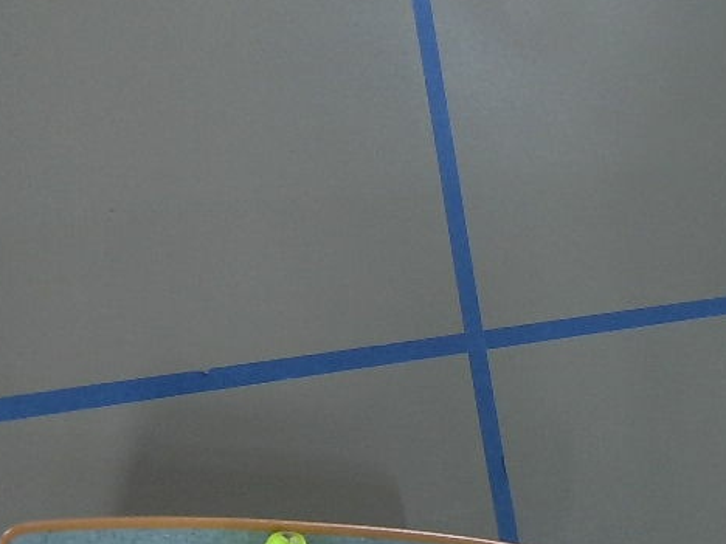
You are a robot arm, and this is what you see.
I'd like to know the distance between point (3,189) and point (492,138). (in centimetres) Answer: Best guess: 23.8 centimetres.
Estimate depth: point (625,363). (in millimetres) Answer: 383 millimetres, roughly.
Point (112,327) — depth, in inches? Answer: 13.0 inches or so.
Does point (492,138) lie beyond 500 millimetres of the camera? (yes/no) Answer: No
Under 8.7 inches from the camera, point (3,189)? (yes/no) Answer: No
